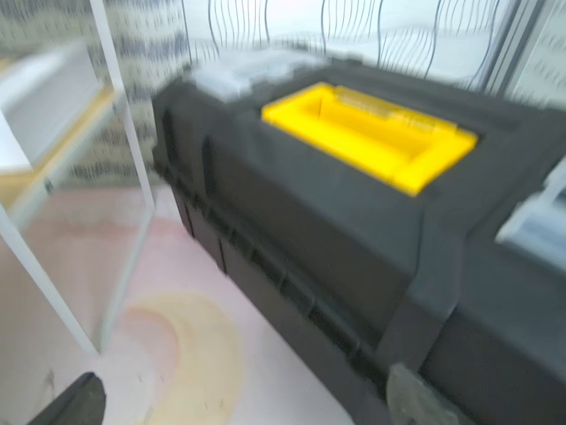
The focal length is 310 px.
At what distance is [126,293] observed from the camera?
12.53 inches

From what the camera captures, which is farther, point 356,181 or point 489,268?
point 356,181

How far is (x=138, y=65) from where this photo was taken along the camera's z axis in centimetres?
38.8

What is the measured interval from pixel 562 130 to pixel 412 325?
15.2 centimetres

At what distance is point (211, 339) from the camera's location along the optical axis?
0.944 feet

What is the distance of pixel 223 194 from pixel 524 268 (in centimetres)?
18.7

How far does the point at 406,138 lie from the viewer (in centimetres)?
20.6

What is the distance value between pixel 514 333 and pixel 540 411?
0.99 inches

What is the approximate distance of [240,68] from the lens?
0.295m

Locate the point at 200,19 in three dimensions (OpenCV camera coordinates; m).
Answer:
(-0.103, -0.221, 0.367)

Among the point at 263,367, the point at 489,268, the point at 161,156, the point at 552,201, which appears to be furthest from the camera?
the point at 161,156

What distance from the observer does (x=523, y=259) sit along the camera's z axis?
133mm

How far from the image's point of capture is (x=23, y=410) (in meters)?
0.231

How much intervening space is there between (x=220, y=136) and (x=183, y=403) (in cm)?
20.4

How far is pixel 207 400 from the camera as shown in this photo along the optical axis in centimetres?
24.9

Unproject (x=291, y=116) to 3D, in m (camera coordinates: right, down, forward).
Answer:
(0.004, -0.065, 0.225)

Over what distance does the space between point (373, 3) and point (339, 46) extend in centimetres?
5.4

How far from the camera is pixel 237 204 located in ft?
0.783

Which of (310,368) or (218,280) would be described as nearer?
(310,368)

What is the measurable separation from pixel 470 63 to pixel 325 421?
438 mm

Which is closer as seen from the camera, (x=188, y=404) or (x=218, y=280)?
(x=188, y=404)

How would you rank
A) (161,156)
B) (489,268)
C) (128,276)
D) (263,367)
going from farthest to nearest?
(128,276) > (161,156) > (263,367) > (489,268)

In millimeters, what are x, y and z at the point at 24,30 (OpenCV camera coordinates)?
(-334, -219, 355)
